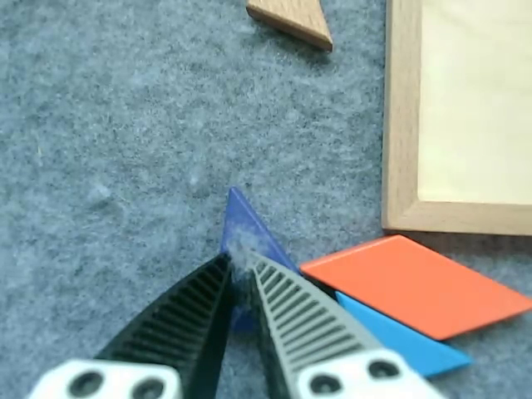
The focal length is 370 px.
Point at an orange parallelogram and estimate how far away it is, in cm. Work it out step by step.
Pixel: (433, 294)
Endpoints: (400, 321), (433, 252)
Size in the image = sqrt((433 - 400)^2 + (321 - 252)^2) = 76 px
Physical size: about 2.4 cm
Depth = focal length * physical size / size in the image = 370 * 2.4 / 76 = 11.7 cm
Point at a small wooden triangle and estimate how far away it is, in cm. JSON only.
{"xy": [300, 18], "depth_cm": 12.6}
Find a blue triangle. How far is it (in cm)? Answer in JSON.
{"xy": [429, 357], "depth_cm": 11.7}
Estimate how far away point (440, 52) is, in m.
0.129
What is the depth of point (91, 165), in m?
0.137
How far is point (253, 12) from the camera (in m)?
0.131
